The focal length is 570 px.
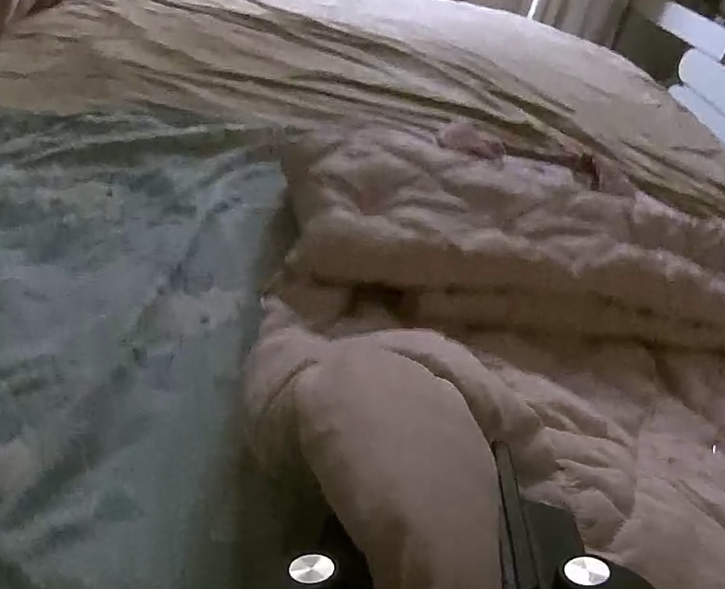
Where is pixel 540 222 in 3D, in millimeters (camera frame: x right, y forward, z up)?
(132, 411, 55)

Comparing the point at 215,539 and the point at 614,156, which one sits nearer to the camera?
the point at 215,539

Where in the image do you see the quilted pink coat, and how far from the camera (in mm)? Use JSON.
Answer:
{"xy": [724, 446], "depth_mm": 312}

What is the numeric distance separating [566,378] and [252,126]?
15.60 inches

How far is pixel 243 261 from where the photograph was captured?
42.1 centimetres

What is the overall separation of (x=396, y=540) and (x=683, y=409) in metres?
0.339

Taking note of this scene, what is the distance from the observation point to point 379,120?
2.198ft

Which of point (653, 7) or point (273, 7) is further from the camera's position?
point (653, 7)

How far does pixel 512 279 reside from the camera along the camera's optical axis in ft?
1.183

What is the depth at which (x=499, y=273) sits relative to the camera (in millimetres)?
360

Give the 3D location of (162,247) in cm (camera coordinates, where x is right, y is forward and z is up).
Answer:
(-15.4, 41.8, 3.7)

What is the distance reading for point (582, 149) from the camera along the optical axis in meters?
0.744

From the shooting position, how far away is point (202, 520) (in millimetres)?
253

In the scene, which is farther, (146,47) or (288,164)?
(146,47)

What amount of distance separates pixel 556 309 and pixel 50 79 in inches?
25.79

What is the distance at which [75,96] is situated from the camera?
1.910ft

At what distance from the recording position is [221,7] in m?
0.985

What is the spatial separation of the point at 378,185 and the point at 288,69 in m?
0.425
